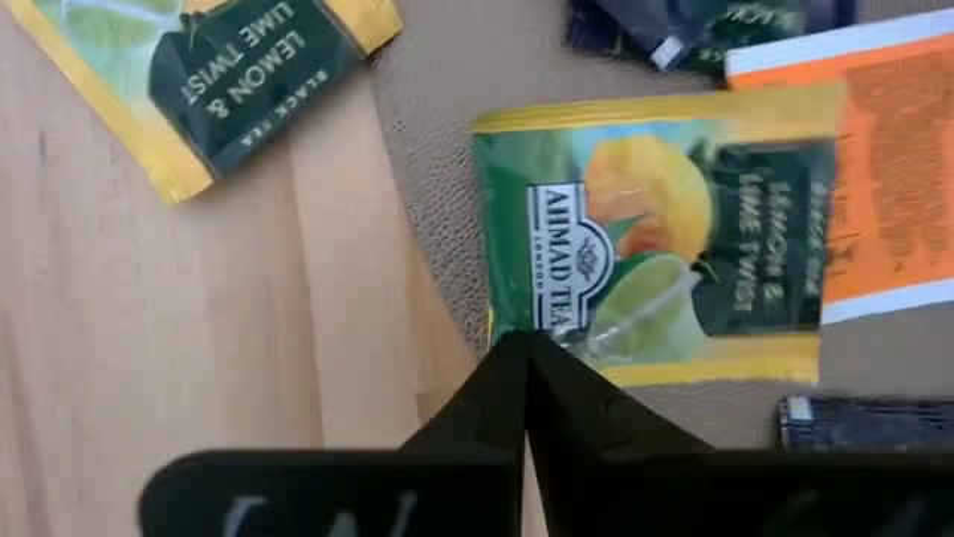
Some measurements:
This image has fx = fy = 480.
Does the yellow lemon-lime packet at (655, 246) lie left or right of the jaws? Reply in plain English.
Horizontally, the yellow lemon-lime packet at (655, 246) is offset from the gripper to the right.

